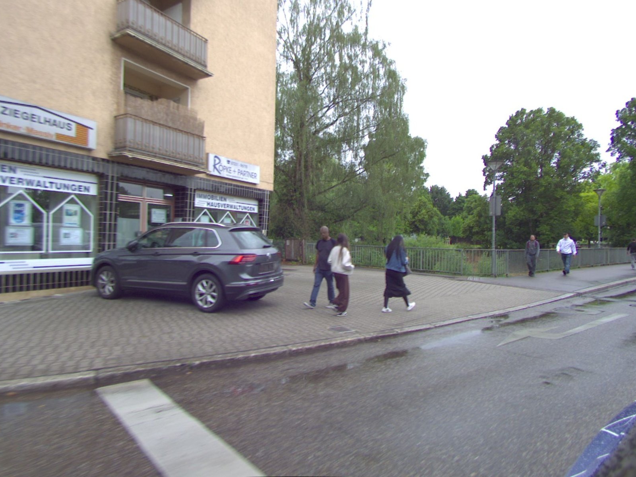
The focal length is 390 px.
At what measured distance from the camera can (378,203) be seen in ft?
84.3

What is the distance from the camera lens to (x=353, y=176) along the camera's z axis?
93.9 feet

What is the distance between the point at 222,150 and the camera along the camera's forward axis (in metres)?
13.1

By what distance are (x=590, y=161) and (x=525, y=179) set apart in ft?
25.3

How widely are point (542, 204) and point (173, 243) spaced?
5779 cm

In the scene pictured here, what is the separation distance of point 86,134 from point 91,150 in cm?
41

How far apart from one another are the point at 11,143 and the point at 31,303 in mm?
3192

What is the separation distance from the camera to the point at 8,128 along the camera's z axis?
7.56 m

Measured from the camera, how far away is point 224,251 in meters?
7.12

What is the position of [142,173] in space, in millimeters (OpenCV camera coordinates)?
(-4770, -1691, 10472)

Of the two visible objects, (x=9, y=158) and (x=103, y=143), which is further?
(x=103, y=143)

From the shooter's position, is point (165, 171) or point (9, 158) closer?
point (9, 158)

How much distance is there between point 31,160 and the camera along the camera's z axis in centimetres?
808

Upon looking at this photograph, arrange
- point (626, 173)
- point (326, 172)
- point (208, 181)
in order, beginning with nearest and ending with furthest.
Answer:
point (208, 181) < point (326, 172) < point (626, 173)

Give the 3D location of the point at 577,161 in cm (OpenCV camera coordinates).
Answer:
(3511, -1012, 5551)

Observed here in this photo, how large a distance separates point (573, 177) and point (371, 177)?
39.6 metres

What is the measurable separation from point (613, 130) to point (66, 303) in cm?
6361

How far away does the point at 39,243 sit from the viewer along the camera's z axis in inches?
354

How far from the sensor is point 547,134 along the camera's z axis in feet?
182

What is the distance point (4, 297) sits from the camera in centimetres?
784

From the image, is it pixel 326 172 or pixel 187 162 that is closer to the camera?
pixel 187 162

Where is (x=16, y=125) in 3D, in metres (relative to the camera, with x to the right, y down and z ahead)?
(-6.15, -2.22, 7.68)

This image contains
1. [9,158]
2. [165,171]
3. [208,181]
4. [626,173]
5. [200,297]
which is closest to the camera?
[200,297]
